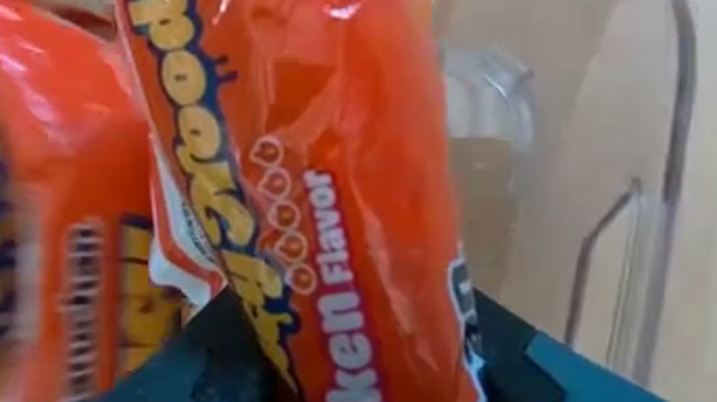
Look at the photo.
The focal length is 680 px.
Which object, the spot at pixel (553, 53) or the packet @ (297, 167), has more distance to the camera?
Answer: spot at pixel (553, 53)
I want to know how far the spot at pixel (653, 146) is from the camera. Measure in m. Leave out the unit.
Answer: 0.216
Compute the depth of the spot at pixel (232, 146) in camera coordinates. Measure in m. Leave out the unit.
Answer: 0.061
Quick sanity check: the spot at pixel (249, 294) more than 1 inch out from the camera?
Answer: yes
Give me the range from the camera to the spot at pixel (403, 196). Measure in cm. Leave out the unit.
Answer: 6.3
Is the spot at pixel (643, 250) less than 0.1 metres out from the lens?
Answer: no
